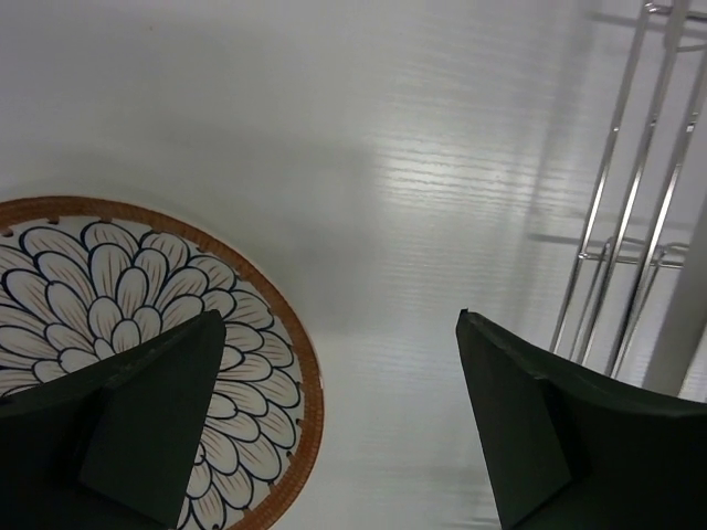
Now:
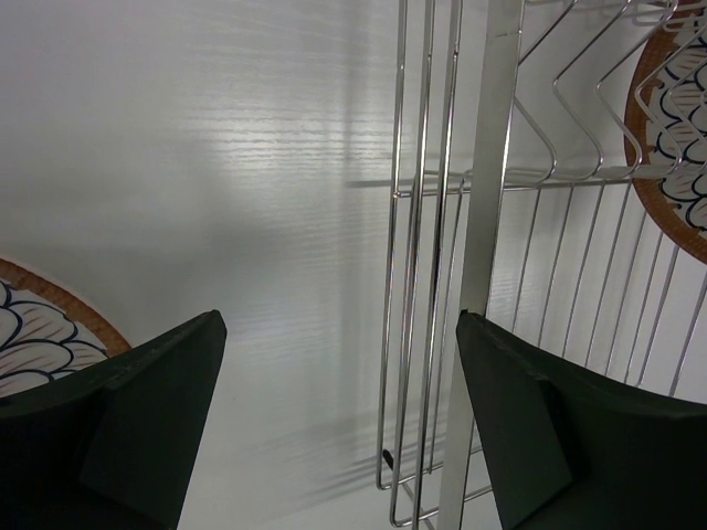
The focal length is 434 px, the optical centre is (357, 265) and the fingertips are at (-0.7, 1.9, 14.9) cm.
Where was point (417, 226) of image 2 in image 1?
[602, 293]
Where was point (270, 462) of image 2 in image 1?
[393, 488]
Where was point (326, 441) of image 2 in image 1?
[451, 486]
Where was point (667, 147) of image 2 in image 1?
out of view
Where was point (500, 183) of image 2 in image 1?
out of view
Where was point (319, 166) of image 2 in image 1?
[500, 215]
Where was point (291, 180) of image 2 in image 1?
[463, 224]
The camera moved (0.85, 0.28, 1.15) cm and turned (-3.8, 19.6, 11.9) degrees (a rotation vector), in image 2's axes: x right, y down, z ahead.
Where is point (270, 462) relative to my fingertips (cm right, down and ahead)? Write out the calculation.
Match in image 1: (393, 488)
Lens distortion: small, but the parallax is too slight for a reliable depth
Depth ≈ 26.0 cm
Right of the camera = (x - centre x) · depth / focal length = (270 - 357) · 26.0 / 434 = -5.2 cm
Down from the camera = (y - centre y) · depth / focal length = (462 - 265) · 26.0 / 434 = 11.8 cm
From the fingertips = (right, down, depth) - fingertips = (-5.2, 11.8, 26.0) - (-0.7, 1.9, 14.9) = (-4.5, 9.9, 11.1) cm
Between the fingers? no
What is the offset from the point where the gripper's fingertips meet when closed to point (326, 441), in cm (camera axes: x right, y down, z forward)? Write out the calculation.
Match in image 1: (451, 486)
Lens distortion: small, but the parallax is too slight for a reliable depth
Depth ≈ 27.5 cm
Right of the camera = (x - centre x) · depth / focal length = (326 - 357) · 27.5 / 434 = -2.0 cm
Down from the camera = (y - centre y) · depth / focal length = (441 - 265) · 27.5 / 434 = 11.2 cm
From the fingertips = (right, down, depth) - fingertips = (-2.0, 11.2, 27.5) - (-0.7, 1.9, 14.9) = (-1.3, 9.3, 12.6) cm
Between the fingers? no
